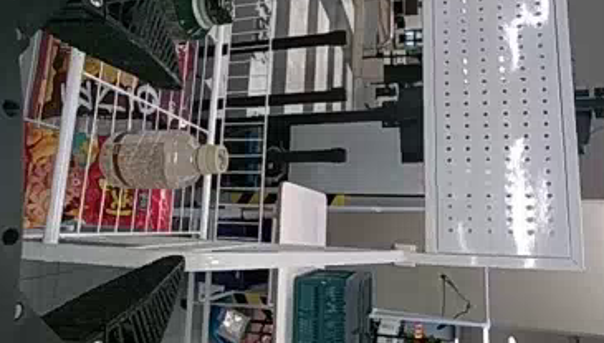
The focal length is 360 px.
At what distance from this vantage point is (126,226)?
0.561m

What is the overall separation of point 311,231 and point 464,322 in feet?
3.044

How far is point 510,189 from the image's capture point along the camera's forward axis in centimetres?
43.3

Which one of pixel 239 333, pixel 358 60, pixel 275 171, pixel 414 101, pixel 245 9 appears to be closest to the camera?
pixel 414 101

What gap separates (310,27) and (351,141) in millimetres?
2404

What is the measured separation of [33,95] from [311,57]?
381.8 centimetres

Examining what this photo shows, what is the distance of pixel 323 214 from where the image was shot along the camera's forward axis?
1698 millimetres

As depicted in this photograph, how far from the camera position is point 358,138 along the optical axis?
225.9cm

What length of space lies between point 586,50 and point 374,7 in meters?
4.964

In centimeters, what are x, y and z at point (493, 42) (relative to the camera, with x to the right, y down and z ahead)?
(27.2, -18.3, 49.0)

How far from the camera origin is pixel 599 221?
176.6cm

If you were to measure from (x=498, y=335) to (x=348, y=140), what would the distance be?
8.572ft

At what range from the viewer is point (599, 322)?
1722mm

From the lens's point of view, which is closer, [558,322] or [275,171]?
[558,322]

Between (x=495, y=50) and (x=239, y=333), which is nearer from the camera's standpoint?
(x=495, y=50)

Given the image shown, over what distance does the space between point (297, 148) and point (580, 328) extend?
1.856 m

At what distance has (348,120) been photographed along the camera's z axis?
58.98 inches

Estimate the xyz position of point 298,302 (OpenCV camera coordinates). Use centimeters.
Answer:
(-1.0, 47.7, 131.3)

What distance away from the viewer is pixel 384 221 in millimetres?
2092

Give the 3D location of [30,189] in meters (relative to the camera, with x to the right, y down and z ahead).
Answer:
(-0.371, 0.025, 0.511)

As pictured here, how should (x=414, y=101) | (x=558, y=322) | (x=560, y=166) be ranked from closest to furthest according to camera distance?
(x=560, y=166) → (x=414, y=101) → (x=558, y=322)

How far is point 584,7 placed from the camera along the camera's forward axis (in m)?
2.947

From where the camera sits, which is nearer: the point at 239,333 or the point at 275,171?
the point at 239,333
